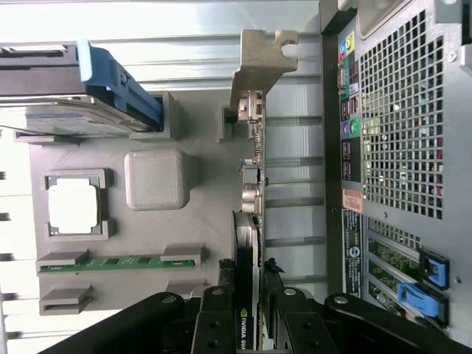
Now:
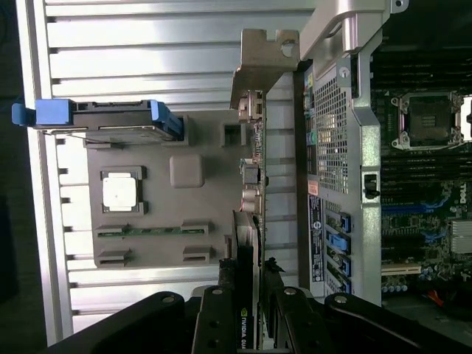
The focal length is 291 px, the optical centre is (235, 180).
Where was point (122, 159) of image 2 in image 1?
[77, 159]
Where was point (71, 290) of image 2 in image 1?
[8, 342]
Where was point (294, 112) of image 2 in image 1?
[323, 92]
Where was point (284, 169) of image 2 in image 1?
[306, 173]
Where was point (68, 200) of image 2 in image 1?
[7, 217]
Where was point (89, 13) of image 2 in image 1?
out of view
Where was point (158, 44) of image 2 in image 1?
out of view
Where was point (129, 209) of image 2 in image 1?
[87, 231]
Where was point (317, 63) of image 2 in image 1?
[364, 14]
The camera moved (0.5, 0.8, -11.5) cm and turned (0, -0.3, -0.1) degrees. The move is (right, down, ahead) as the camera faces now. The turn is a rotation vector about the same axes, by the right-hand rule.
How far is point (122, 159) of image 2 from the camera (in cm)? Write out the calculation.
In image 1: (77, 159)
Lens distortion: small
Corrected for the turn = (77, 159) rotated by (0, 0.3, 0.1) degrees = (79, 159)
Shift in x = 79 − 122 = -43 px
Pixels from centre = 79 − 235 = -156 px
Depth = (focal length × move right − pixels from centre × move ahead) ÷ shift = (291 × 0.5 − (-156) × (-11.5)) ÷ (-43) = (145.5 − 1794) ÷ (-43) = -1648.5 ÷ (-43) = 38.3 cm
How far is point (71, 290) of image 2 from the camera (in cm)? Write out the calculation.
In image 1: (8, 342)
Lens distortion: small
Corrected for the turn = (8, 342) rotated by (0, 0.3, 0.1) degrees = (10, 341)
Shift in x = 10 − 71 = -61 px
Pixels from centre = 10 − 235 = -225 px
Depth = (focal length × move right − pixels from centre × move ahead) ÷ shift = (291 × 0.5 − (-225) × (-11.5)) ÷ (-61) = (145.5 − 2587.5) ÷ (-61) = -2442 ÷ (-61) = 40.0 cm
